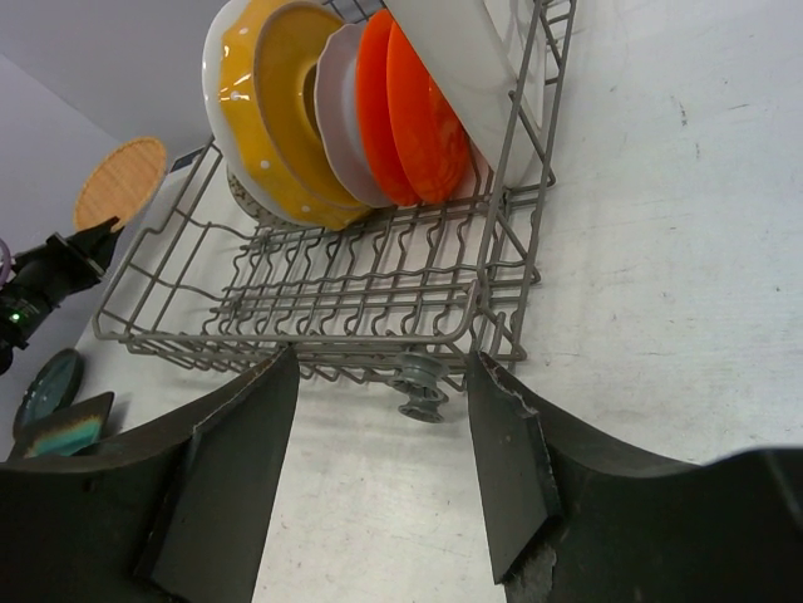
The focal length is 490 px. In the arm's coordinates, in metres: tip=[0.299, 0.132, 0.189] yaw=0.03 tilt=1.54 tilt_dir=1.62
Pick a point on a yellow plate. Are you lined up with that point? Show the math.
Yellow plate: pixel (277, 38)
Where the gripper would land if lowered straight down: (564, 501)
Error right in the picture ≈ -0.097 m
Error up in the picture ≈ 0.306 m
Picture right, in the arm's axes = (cos(yaw), sin(yaw)) = (cos(0.03), sin(0.03)) = (1.000, 0.030)
Picture up, in the arm's axes = (-sin(yaw), cos(yaw)) = (-0.030, 1.000)
Move = error right × picture right + error up × picture up = -0.097 × (1.000, 0.030) + 0.306 × (-0.030, 1.000) = (-0.106, 0.303) m
Goal = tip + move = (0.299, 0.132) + (-0.106, 0.303) = (0.193, 0.435) m
Distance to move = √((-0.106)² + 0.303²) = 0.321 m
Lined up (within 0.02 m)? 0.321 ≥ 0.02, so no
